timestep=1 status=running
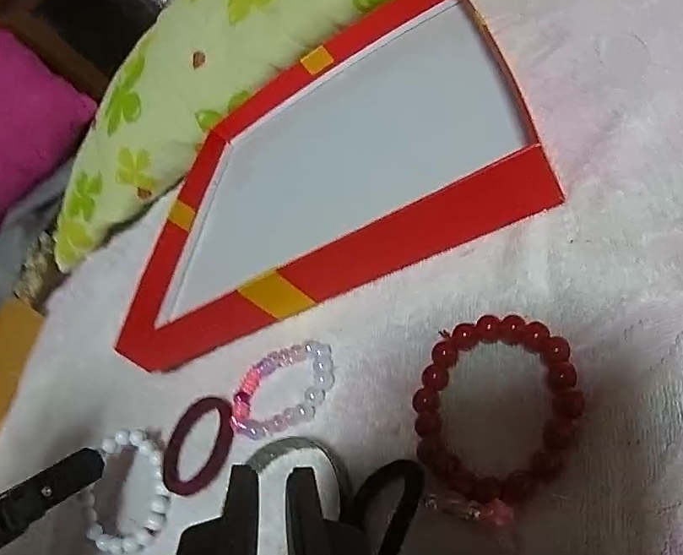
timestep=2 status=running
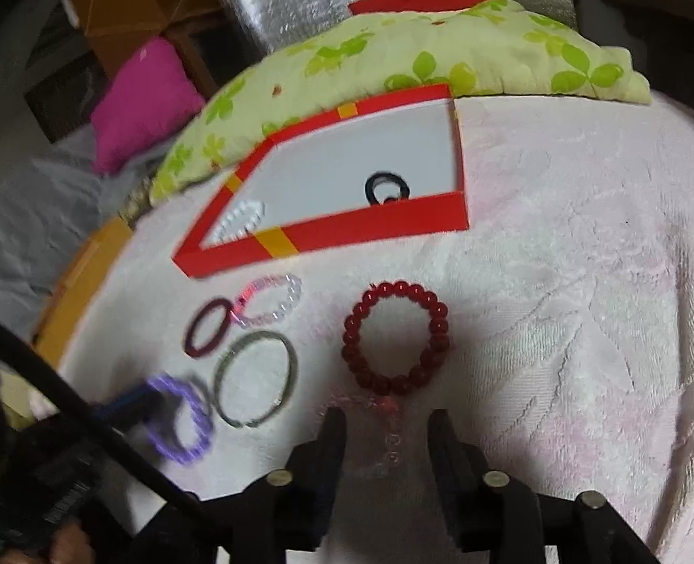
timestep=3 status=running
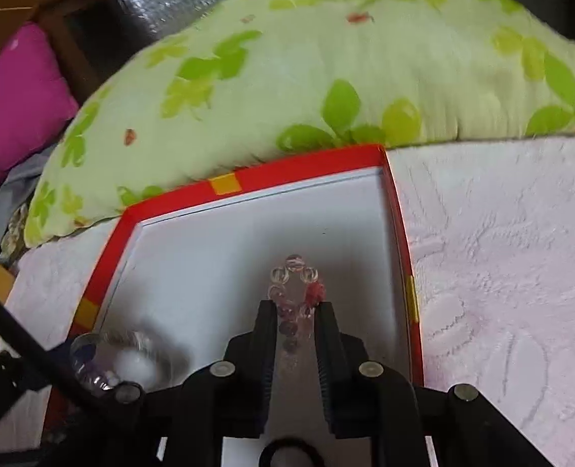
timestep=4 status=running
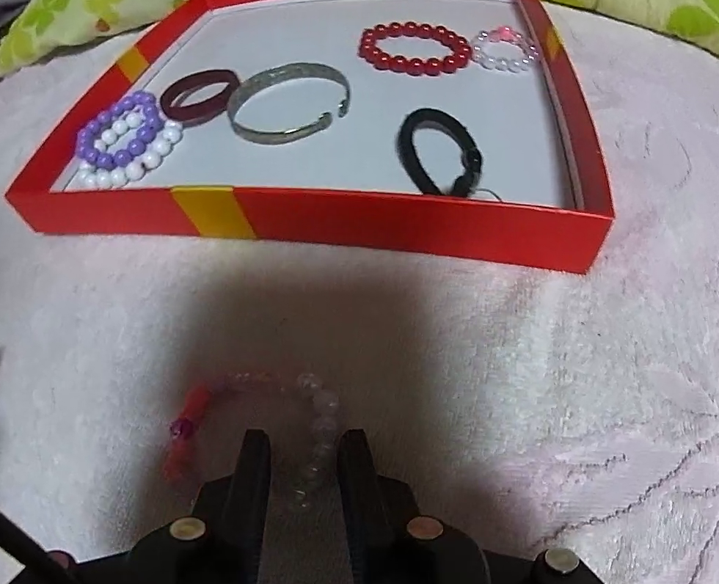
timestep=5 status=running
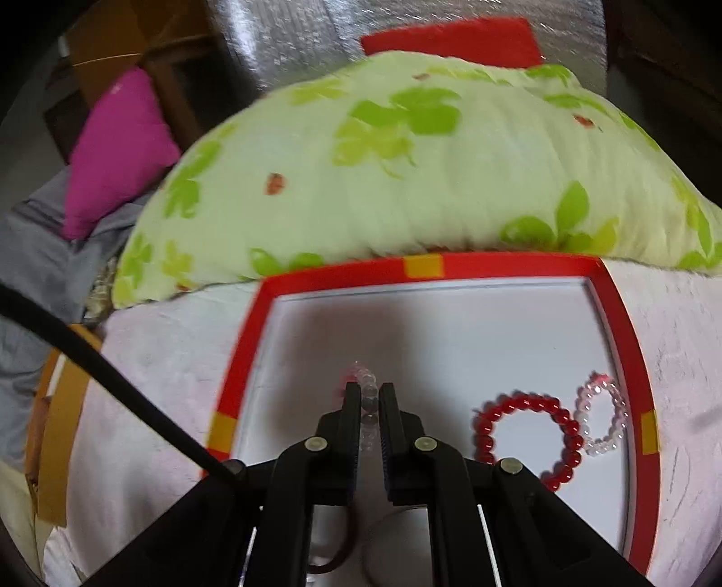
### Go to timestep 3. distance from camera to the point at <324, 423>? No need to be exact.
140 mm

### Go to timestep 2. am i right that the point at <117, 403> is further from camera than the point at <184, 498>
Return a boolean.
true

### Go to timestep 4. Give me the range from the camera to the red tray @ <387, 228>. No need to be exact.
151 mm

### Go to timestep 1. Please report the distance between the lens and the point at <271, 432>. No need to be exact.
217 mm

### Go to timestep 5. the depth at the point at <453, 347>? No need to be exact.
168 mm

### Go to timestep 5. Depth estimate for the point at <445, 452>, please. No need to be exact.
70 mm

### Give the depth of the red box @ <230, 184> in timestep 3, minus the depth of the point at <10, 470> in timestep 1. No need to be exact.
-132 mm

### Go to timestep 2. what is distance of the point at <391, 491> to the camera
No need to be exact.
118 mm

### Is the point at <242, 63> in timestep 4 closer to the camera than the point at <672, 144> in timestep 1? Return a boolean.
false

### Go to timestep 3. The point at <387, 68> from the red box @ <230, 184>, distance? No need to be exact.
165 mm

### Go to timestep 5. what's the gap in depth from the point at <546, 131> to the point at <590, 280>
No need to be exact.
25 mm

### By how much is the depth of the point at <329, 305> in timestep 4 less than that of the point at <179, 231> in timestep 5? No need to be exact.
80 mm

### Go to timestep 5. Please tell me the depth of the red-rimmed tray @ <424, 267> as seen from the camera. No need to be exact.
188 mm

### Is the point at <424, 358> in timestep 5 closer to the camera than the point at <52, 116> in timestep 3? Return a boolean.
true

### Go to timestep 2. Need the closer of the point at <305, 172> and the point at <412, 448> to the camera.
the point at <412, 448>

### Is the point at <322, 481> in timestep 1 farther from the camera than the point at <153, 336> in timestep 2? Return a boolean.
false

